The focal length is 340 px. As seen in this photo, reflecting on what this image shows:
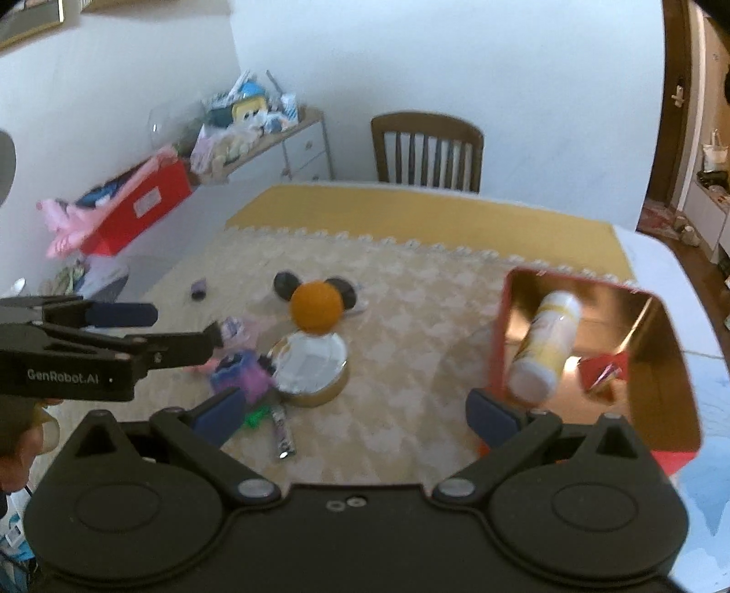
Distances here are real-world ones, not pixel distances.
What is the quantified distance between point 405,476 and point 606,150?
1244mm

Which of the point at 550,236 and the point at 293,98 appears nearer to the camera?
the point at 550,236

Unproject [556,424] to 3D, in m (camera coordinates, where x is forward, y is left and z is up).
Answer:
(0.076, -0.054, -0.030)

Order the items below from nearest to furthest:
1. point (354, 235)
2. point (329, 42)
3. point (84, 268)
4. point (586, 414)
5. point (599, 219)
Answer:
point (586, 414) < point (354, 235) < point (84, 268) < point (329, 42) < point (599, 219)

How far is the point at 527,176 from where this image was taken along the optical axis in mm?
1052

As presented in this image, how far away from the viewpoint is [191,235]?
581 millimetres

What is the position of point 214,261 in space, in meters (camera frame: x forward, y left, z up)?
(0.488, 0.220, 0.078)

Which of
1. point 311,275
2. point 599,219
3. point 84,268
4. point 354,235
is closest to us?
point 311,275

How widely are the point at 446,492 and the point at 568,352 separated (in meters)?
0.242

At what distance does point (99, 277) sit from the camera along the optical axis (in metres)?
0.539

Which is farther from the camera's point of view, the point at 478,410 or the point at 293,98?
the point at 293,98

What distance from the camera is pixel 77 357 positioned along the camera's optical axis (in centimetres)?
9.8

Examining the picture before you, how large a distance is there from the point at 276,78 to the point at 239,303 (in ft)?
3.811

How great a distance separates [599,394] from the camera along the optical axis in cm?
25.0

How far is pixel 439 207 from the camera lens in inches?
20.34

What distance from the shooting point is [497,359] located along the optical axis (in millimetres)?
255

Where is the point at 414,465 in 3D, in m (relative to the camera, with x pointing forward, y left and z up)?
(0.239, -0.044, -0.117)

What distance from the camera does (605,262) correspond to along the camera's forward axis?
1.244ft

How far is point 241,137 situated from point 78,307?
84.6 cm

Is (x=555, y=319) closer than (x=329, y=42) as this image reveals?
Yes

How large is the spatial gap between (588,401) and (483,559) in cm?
28.7

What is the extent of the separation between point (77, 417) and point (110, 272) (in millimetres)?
357

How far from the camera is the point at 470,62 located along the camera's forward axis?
0.847 m
